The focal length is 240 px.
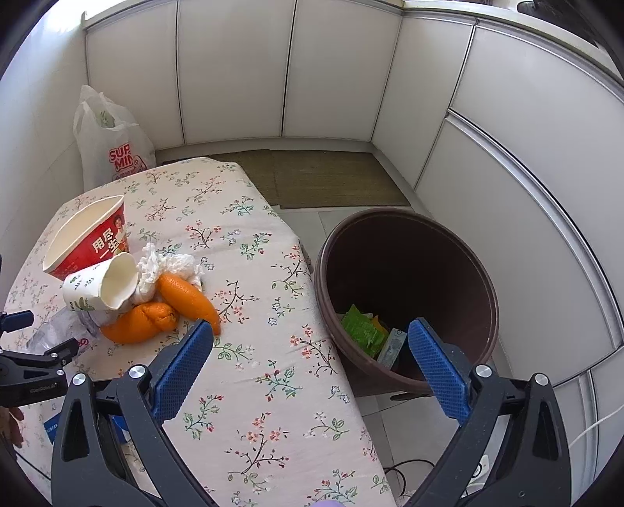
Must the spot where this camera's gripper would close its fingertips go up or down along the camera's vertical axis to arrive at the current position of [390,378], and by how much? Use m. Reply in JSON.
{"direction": "down", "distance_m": 0.078}

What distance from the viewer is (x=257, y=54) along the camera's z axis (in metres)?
0.611

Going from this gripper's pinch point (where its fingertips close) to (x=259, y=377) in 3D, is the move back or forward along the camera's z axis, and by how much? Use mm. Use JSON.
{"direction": "forward", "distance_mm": 81}

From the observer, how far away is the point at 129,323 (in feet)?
0.641

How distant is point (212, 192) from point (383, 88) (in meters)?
0.862

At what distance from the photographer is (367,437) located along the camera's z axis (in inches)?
7.31

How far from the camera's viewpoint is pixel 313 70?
0.706 m

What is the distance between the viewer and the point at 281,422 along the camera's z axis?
7.26 inches

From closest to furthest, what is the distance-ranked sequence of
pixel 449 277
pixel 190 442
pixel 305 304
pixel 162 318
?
pixel 190 442, pixel 162 318, pixel 305 304, pixel 449 277

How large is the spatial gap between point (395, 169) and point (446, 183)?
1.128ft

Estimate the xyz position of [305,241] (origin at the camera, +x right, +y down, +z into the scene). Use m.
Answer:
(-0.020, -0.039, 0.690)

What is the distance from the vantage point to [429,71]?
1.760ft

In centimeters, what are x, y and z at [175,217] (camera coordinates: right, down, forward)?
(-21.3, -5.8, 33.1)

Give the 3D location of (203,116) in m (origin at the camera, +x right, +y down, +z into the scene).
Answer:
(-0.420, -0.536, 0.755)

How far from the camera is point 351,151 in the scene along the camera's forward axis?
3.487 feet

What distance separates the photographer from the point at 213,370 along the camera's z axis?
20.7 cm

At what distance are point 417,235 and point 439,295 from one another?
0.389 feet

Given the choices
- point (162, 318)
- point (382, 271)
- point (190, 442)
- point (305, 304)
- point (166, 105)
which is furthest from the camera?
point (166, 105)

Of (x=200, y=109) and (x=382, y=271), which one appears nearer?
(x=382, y=271)

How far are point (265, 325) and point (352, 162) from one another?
0.942m

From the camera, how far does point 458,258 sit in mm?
336

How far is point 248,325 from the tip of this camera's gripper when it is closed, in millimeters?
140

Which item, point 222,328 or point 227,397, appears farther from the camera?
point 222,328

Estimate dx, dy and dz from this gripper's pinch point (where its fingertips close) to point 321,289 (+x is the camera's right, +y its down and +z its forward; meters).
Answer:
(0.009, 0.000, 0.118)

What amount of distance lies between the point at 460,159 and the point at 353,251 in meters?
0.465

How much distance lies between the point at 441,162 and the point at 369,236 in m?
0.468

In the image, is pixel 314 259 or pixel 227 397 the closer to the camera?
pixel 227 397
